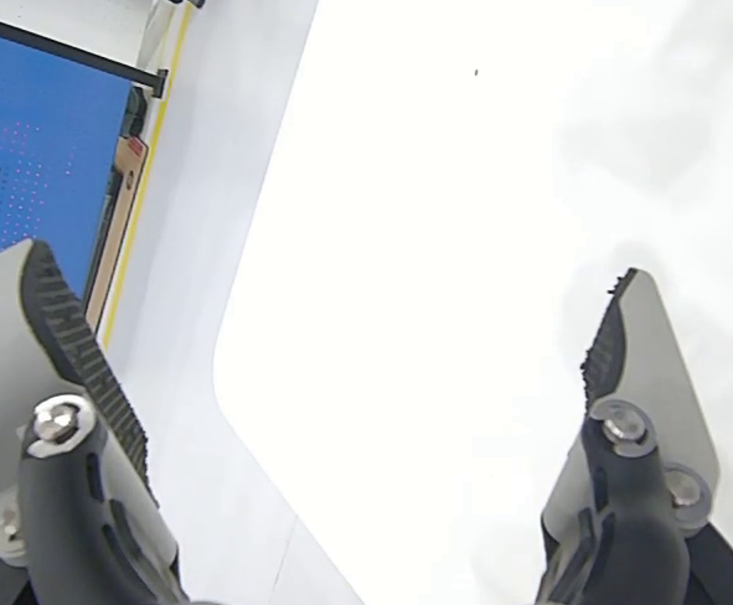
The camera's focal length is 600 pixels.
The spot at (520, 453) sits 26.7 centimetres from the camera.
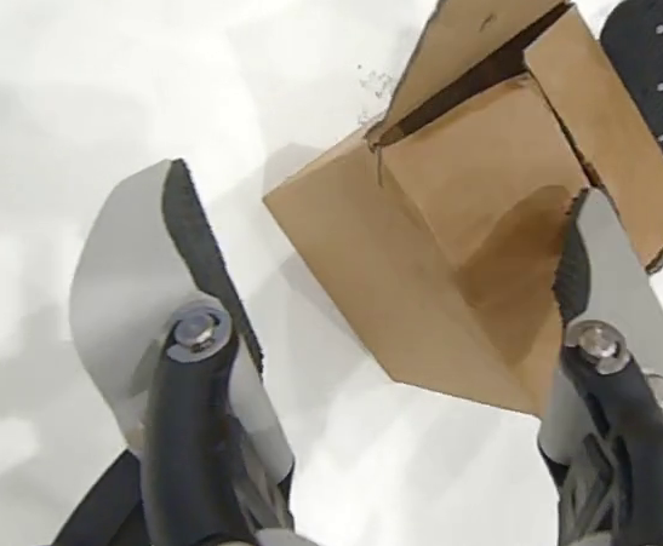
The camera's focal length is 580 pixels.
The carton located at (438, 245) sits 13.0 centimetres from the camera.
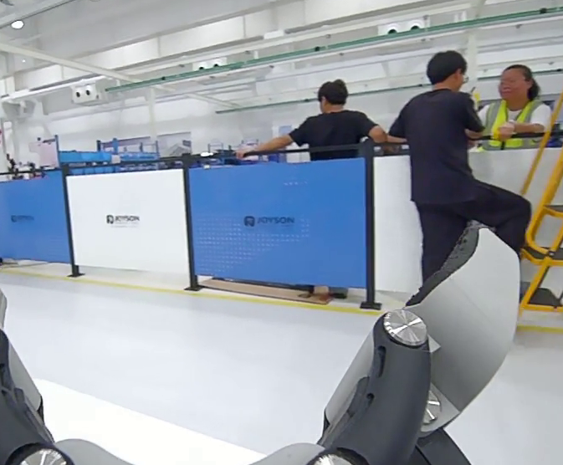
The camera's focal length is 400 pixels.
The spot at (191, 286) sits 331.3 centimetres from the camera.
